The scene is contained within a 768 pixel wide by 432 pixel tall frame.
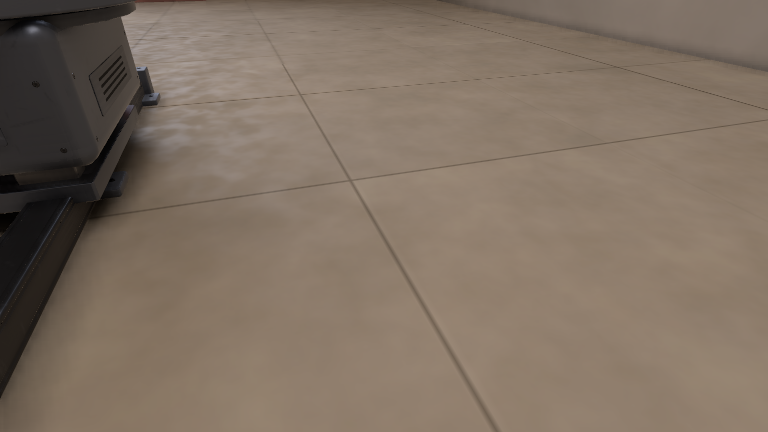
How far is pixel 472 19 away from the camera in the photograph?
2.072 metres

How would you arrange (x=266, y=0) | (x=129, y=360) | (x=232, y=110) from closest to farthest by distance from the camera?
(x=129, y=360) → (x=232, y=110) → (x=266, y=0)

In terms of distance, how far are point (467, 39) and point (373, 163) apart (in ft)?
3.783

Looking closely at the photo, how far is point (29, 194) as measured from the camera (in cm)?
45.8

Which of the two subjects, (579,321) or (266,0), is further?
(266,0)

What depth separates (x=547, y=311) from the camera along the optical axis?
37.9 cm

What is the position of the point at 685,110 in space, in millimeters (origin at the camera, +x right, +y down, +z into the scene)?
(619, -217, 870)

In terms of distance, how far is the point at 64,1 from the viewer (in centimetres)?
39.7

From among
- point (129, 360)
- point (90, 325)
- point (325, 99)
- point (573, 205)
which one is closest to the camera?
point (129, 360)

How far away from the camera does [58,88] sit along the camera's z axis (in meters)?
0.406

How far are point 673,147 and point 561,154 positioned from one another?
0.653 ft

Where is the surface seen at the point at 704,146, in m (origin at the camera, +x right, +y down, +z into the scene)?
(0.535, -0.116, 0.707)

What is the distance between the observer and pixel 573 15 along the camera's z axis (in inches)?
70.11

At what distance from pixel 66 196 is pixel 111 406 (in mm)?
283

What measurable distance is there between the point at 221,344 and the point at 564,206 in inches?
16.74

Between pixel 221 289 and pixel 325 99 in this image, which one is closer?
pixel 221 289

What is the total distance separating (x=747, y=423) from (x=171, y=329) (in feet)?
1.431

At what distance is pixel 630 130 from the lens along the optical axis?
77.0 centimetres

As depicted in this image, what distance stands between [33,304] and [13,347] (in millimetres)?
47

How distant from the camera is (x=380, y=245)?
464mm

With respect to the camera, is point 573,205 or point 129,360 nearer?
point 129,360

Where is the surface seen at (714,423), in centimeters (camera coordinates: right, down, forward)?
(22.5, 14.1, 28.9)

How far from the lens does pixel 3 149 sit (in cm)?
41.5
